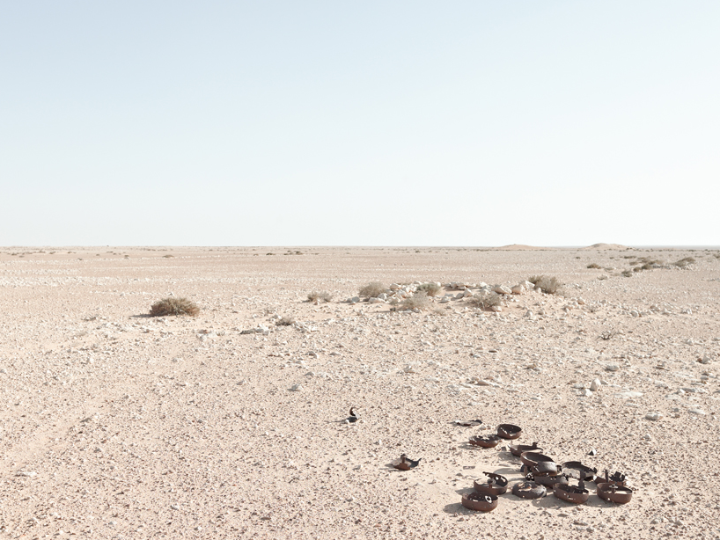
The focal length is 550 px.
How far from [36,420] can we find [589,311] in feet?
49.0

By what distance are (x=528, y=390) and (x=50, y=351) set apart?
9457 mm

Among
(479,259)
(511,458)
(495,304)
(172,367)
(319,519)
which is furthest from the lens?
(479,259)

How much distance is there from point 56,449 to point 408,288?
51.1ft

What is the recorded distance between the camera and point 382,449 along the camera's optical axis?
21.2 feet

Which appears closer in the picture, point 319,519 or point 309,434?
point 319,519

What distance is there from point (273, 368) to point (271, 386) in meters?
1.15

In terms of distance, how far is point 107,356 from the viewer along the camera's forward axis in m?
10.8

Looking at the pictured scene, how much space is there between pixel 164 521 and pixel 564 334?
436 inches

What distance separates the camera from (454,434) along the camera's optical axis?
22.8 ft

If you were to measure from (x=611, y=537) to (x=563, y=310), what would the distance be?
13.0 m

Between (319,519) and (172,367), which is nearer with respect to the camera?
(319,519)

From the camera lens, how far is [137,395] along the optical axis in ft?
27.8

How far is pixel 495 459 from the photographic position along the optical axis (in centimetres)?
618

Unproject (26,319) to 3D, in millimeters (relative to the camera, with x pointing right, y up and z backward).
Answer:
(-9615, -1448, -15889)

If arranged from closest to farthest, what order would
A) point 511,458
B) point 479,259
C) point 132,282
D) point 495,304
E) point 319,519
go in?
point 319,519 → point 511,458 → point 495,304 → point 132,282 → point 479,259

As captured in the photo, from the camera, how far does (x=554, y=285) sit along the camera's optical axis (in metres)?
20.9

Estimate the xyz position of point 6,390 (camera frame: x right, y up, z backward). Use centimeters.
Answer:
(-549, -187, -850)

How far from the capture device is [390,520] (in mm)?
4851

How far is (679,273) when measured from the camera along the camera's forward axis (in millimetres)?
36396

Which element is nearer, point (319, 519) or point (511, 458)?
point (319, 519)

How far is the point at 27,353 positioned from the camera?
36.5 ft

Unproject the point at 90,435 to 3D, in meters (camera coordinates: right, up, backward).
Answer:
(-3.36, -2.07, -6.80)
